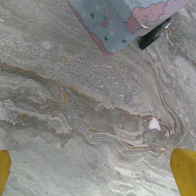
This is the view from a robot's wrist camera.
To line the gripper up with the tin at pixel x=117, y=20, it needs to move 2.8 centimeters right.
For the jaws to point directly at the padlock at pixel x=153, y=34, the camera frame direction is up.
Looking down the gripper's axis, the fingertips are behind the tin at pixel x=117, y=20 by 10.9 centimeters.
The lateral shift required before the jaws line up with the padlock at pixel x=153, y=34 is 8.6 centimeters right.
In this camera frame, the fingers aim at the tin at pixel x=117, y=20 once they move up.
